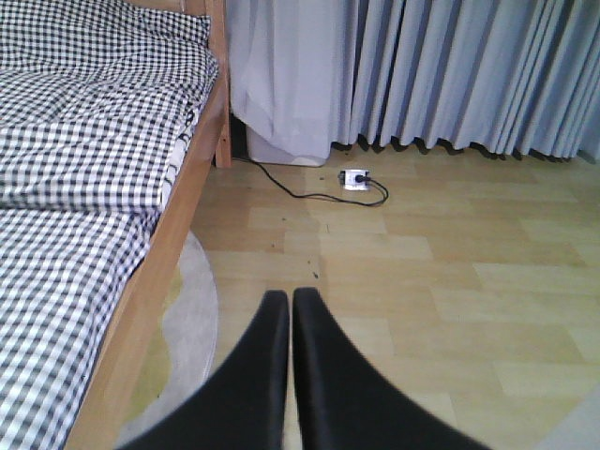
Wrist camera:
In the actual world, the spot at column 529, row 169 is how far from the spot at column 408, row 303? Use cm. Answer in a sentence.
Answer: In the real scene, the spot at column 529, row 169 and the spot at column 408, row 303 are separated by 109.1 centimetres, point to point.
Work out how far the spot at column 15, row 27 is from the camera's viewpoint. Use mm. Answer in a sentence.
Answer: The spot at column 15, row 27 lies at roughly 1355 millimetres from the camera.
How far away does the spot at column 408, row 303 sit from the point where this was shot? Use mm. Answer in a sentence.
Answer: Relative to the camera, the spot at column 408, row 303 sits at a depth of 1377 millimetres.
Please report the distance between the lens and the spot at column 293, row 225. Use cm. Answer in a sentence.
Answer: The spot at column 293, row 225 is at a depth of 166.0 centimetres.
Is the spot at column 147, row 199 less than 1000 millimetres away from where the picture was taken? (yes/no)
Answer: yes
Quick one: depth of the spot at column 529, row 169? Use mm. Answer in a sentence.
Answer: In camera coordinates, the spot at column 529, row 169 has a depth of 2072 millimetres.
